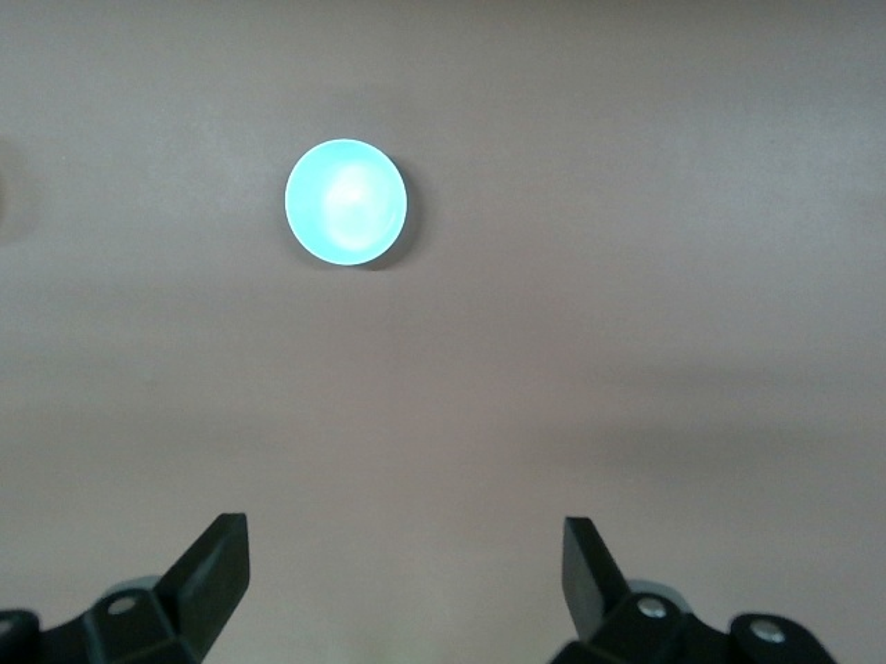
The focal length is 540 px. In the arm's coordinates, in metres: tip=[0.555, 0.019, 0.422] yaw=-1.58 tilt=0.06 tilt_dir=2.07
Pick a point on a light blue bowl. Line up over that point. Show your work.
Light blue bowl: pixel (346, 190)
Spot straight below the gripper: (454, 332)
Offset right in the image ≈ -0.109 m
Offset up in the image ≈ 0.151 m
Image right, in the arm's axes = (cos(yaw), sin(yaw)) = (cos(-1.58), sin(-1.58)) = (-0.009, -1.000)
Image up, in the arm's axes = (-sin(yaw), cos(yaw)) = (1.000, -0.009)
Move = offset right · image right + offset up · image up = -0.109 · (-0.009, -1.000) + 0.151 · (1.000, -0.009) = (0.152, 0.108) m
Target = tip + move = (0.555, 0.019) + (0.152, 0.108) = (0.707, 0.127) m
Length of the move = √(0.152² + 0.108²) = 0.186 m
Lined up before the move (within 0.02 m)? 0.186 ≥ 0.02, so no
